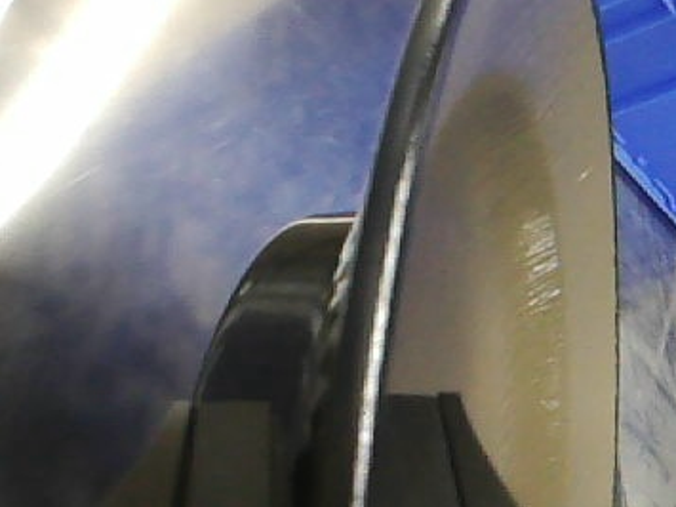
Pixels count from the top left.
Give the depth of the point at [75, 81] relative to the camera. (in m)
0.269m
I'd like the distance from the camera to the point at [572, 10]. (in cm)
19.0cm
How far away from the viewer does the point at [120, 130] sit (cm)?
27.7cm
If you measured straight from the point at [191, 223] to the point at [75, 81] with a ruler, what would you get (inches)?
2.2in
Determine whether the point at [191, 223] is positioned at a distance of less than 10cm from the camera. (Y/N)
N
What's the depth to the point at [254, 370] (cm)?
13.0cm
